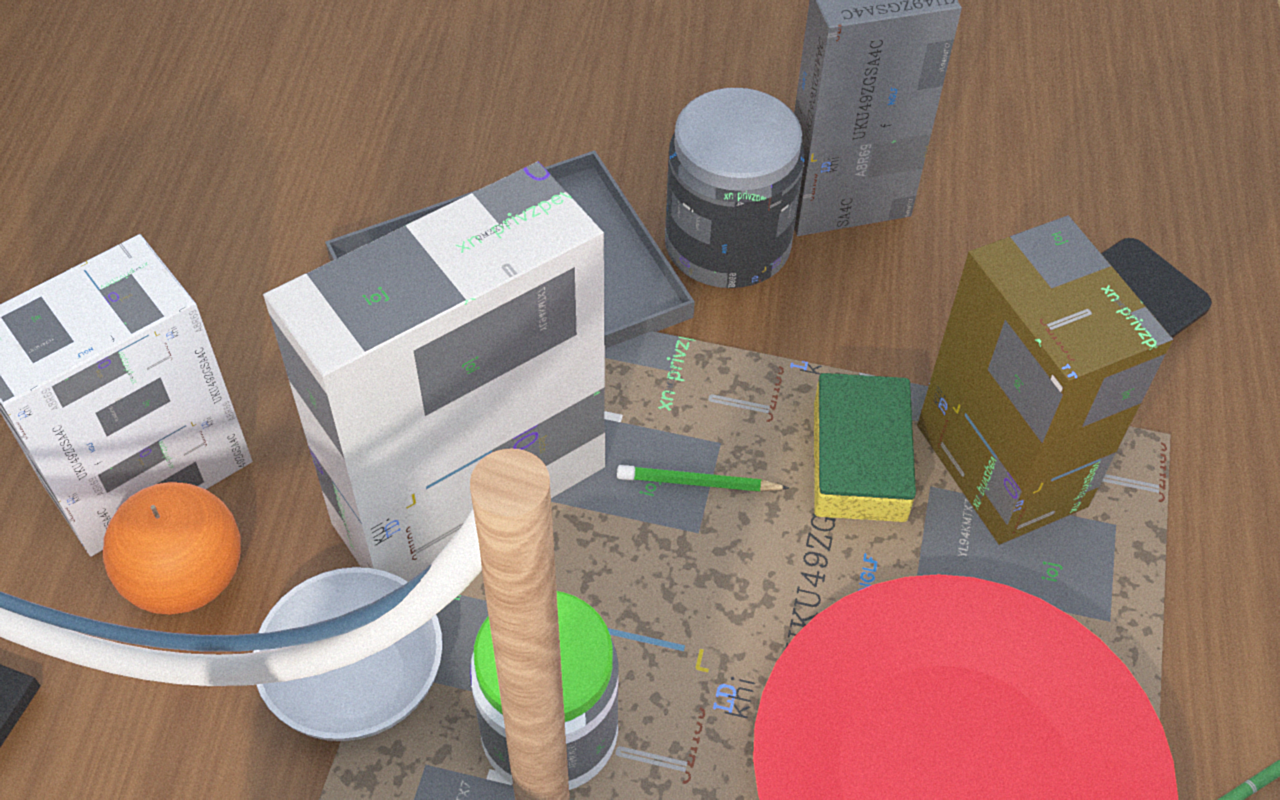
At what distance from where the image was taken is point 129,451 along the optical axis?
0.821 metres

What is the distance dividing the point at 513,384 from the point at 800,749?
0.245 meters

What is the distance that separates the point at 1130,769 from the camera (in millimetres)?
778

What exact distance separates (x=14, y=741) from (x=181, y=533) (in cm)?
14.3

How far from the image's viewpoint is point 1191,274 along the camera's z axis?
1001 millimetres

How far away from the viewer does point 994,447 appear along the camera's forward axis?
83.5cm

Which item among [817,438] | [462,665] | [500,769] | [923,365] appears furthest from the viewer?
[923,365]

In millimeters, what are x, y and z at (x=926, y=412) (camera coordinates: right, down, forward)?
(174, 8, 901)

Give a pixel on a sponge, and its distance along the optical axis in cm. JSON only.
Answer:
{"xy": [863, 447], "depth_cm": 87.3}

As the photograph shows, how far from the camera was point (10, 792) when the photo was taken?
0.779 meters

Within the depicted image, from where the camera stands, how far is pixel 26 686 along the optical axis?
797 mm

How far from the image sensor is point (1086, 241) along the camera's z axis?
0.792m

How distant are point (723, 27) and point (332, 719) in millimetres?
615

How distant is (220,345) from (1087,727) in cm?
57.3

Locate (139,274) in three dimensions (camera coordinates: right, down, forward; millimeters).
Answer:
(-266, -67, 787)

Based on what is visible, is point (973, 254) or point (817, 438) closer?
point (973, 254)

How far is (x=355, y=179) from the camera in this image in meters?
1.039
